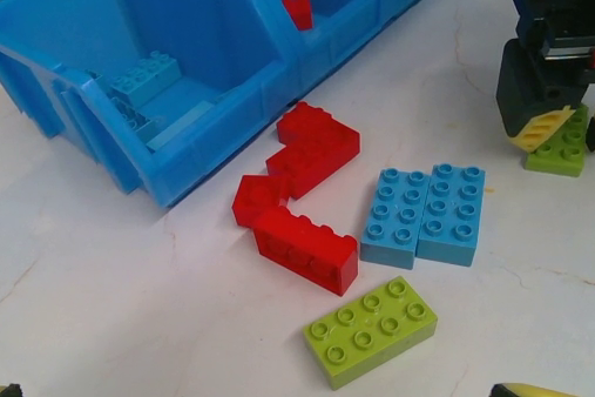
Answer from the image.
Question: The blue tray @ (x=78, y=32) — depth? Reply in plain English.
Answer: The distance from the camera to the blue tray @ (x=78, y=32) is 17 inches.

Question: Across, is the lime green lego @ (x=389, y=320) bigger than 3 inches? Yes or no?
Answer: No

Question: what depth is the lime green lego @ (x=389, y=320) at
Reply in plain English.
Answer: From where the picture was taken, the lime green lego @ (x=389, y=320) is about 9 inches away.

